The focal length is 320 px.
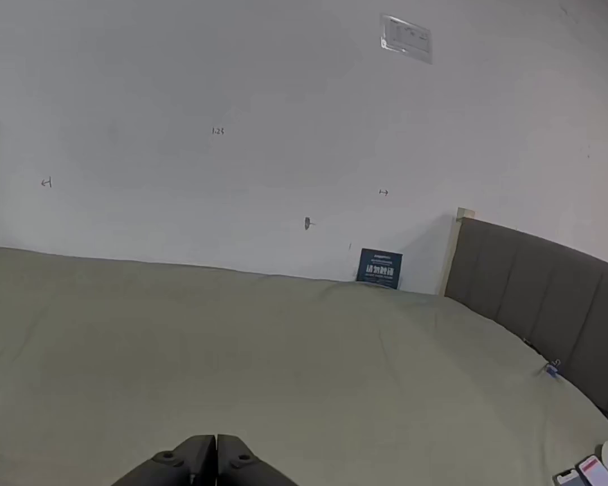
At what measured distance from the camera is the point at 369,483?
0.29 meters

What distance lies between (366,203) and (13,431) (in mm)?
1163

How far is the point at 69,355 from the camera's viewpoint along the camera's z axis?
36.9cm

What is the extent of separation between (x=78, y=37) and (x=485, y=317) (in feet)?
5.51

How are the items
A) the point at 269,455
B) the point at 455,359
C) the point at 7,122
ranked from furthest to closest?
the point at 7,122 > the point at 455,359 > the point at 269,455

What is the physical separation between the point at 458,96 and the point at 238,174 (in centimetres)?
95.6

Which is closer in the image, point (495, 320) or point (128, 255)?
point (495, 320)

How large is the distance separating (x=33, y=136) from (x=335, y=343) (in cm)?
122.9

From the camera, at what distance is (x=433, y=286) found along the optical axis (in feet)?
4.24

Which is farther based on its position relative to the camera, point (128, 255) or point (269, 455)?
point (128, 255)

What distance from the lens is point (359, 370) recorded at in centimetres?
52.5

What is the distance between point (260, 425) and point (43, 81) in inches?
51.88

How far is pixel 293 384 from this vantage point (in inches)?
17.68

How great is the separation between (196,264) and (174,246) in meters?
0.10

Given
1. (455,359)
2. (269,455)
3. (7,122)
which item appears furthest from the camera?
(7,122)

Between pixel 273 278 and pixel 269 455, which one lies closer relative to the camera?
pixel 269 455

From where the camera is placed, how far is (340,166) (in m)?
1.13

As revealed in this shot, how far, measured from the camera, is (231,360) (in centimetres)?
47.8

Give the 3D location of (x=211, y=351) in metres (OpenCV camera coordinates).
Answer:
(-0.150, 0.180, 0.492)

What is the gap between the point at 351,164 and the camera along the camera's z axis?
1.13 meters

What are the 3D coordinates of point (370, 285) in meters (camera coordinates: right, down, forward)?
(0.251, 0.149, 1.190)

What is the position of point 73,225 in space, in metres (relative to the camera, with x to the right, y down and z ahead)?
(-0.817, -0.094, 0.947)

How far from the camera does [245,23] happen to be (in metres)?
0.97
